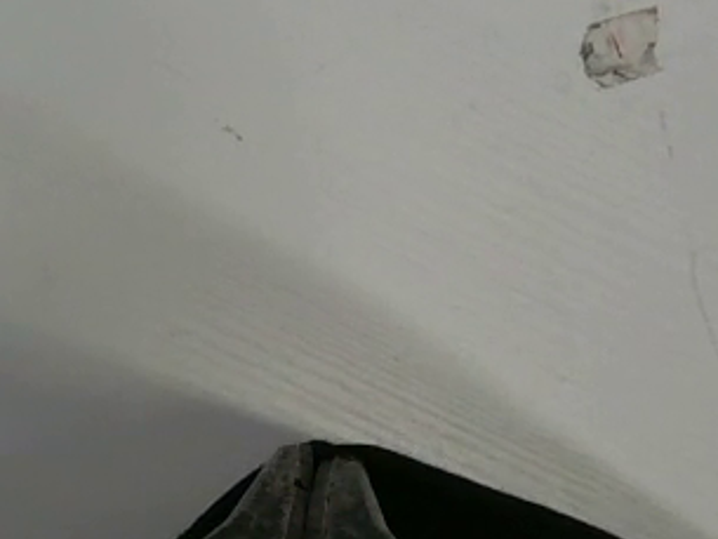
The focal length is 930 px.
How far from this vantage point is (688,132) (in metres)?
0.294

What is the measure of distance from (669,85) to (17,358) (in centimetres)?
21.0

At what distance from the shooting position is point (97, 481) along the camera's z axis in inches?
9.37

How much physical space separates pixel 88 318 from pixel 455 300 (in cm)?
10.3

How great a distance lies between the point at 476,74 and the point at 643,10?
61 millimetres

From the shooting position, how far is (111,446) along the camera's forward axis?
0.788ft

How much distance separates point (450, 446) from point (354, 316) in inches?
1.83

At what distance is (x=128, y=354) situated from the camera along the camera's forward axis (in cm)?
24.5

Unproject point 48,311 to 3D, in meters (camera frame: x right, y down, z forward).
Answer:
(-0.081, 0.011, 0.241)

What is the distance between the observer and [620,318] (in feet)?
0.920

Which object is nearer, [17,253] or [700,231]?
[17,253]

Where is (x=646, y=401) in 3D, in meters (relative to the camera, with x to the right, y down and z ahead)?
(0.087, 0.040, 0.279)

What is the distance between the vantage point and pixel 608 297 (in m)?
0.280

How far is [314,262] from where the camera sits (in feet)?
0.853

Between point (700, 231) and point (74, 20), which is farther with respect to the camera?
point (700, 231)

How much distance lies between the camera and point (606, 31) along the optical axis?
0.292 m

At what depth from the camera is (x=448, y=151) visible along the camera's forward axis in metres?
0.274

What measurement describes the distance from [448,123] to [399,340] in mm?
65

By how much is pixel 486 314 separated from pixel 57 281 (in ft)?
0.393

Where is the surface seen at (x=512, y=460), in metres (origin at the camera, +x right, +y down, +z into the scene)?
(0.045, 0.056, 0.266)
